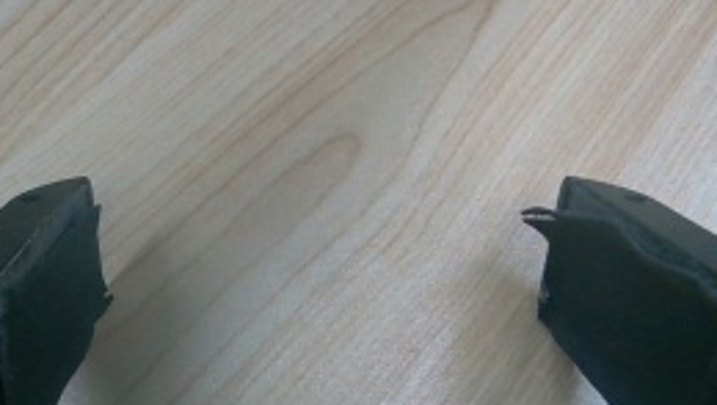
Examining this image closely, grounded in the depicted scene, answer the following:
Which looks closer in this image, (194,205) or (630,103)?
(194,205)

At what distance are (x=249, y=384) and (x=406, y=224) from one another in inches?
1.65

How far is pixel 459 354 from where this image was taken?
0.353ft

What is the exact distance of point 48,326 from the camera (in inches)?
2.78

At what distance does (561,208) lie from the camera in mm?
96

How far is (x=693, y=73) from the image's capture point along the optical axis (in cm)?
14.1

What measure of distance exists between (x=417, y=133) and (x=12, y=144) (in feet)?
0.27

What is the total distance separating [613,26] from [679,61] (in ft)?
0.05

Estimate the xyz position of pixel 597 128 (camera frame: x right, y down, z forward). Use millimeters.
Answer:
(48, -15, 132)

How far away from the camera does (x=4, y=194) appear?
0.11 m

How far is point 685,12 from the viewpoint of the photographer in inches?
5.84

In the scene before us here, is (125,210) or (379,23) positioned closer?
(125,210)

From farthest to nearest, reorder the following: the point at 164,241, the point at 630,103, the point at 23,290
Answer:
the point at 630,103
the point at 164,241
the point at 23,290

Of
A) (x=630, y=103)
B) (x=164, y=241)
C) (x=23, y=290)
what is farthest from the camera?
(x=630, y=103)

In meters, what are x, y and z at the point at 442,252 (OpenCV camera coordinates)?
(0.015, 0.009, 0.115)

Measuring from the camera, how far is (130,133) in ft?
0.39

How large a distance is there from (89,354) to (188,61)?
6.4 cm

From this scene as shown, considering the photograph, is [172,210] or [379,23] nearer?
[172,210]

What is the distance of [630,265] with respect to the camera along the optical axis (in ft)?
0.26

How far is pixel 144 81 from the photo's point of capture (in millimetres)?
123

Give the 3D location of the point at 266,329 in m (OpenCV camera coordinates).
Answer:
(-0.017, 0.023, 0.105)

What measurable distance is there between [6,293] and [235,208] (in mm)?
55

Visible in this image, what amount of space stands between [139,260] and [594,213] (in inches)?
2.99
